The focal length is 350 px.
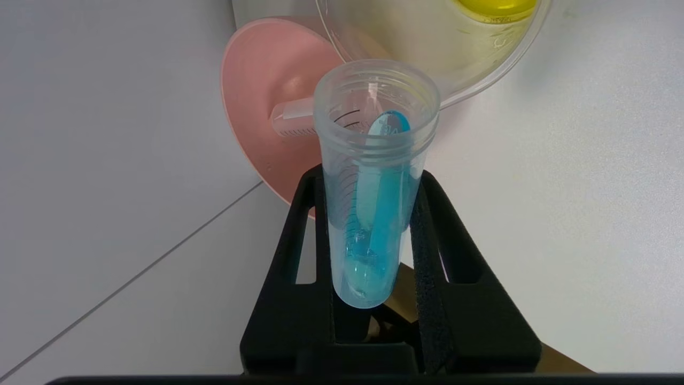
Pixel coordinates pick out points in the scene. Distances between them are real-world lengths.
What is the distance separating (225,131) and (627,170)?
33.2cm

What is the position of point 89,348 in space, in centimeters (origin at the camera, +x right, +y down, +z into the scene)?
(-23.4, 14.9, 32.1)

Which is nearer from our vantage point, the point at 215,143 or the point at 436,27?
the point at 436,27

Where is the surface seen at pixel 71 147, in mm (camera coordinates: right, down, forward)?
(-190, -30, 243)

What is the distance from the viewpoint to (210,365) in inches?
19.57

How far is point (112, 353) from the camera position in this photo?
13.58 inches

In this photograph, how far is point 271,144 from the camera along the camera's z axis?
29.4 centimetres

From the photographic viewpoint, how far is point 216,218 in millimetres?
402

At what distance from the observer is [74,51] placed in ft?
0.724

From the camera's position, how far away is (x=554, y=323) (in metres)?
0.296

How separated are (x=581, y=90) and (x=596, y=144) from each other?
0.115 feet

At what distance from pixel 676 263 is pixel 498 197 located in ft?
0.353

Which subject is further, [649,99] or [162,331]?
[162,331]

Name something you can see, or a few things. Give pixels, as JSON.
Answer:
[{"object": "clear empty tube", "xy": [292, 118]}]

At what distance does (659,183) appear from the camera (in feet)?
0.631

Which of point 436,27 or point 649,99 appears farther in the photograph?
point 436,27

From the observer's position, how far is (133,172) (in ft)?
0.954

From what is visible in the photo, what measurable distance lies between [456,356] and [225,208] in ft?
1.244
